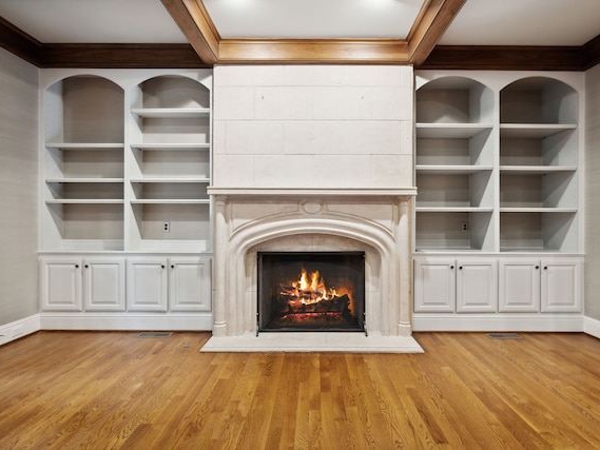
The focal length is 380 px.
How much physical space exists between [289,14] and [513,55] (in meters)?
2.25

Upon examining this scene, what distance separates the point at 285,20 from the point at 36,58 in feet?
8.33

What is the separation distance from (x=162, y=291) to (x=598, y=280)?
4.24 m

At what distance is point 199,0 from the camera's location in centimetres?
292

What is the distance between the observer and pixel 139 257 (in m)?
3.85

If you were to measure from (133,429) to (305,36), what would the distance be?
130 inches

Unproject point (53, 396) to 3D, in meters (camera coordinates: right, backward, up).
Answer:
(-1.56, -2.47, -1.09)

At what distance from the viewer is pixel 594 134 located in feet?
11.7

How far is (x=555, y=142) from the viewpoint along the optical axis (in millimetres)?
3908

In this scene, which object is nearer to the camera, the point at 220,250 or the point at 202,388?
the point at 202,388

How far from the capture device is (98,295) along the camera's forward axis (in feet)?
12.7

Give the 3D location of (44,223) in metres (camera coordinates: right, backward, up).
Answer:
(-2.58, -3.94, 0.01)

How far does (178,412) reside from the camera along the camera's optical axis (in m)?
2.25

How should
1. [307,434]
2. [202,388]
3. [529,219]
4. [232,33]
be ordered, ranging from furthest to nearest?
[529,219]
[232,33]
[202,388]
[307,434]

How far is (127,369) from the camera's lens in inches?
115

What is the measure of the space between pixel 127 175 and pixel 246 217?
52.4 inches

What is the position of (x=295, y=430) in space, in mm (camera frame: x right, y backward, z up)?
(-21, -2038, -1102)

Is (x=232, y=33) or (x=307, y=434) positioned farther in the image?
(x=232, y=33)

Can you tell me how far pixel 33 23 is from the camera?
3.43 m

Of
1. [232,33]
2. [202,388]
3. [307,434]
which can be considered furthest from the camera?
[232,33]

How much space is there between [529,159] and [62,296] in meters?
5.12

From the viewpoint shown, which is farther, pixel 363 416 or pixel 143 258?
pixel 143 258

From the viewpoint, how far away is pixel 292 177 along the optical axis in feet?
11.7
